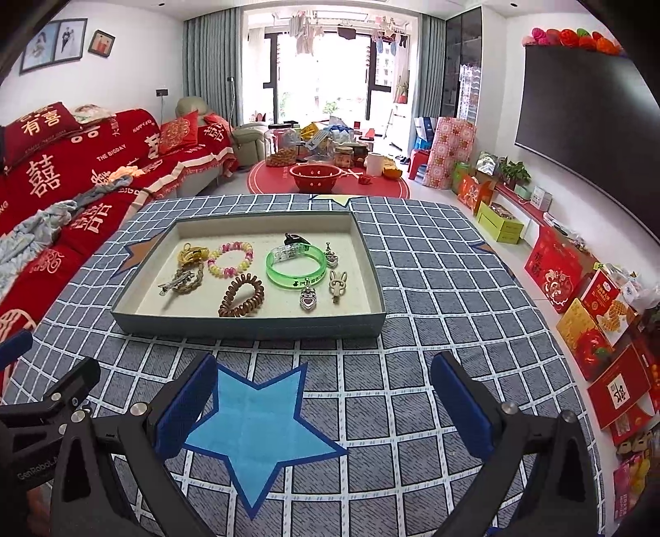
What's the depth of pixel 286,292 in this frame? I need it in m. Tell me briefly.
0.28 m from the camera.

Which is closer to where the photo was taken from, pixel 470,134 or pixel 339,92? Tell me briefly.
Pixel 470,134 is nearer the lens.

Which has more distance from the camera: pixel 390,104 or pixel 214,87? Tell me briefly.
The farther one is pixel 390,104.

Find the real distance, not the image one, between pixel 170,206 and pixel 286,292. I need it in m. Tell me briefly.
They're about 0.42 m apart.

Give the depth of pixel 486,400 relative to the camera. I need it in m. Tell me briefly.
Somewhere near 0.07 m.

